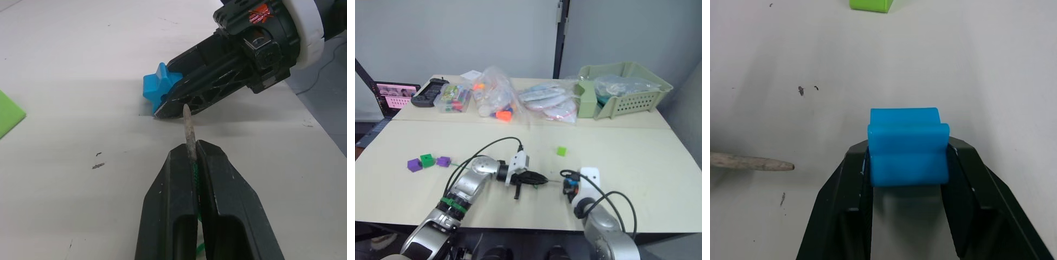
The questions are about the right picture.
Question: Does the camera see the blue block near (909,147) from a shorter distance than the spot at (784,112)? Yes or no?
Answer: yes

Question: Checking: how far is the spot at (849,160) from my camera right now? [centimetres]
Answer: 7.1 centimetres

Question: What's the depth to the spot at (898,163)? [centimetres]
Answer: 7.9 centimetres

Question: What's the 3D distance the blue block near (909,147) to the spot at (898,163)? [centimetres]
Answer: 0.7 centimetres

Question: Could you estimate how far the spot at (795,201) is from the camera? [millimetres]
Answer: 94 millimetres

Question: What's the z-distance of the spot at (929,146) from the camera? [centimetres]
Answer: 7.8 centimetres

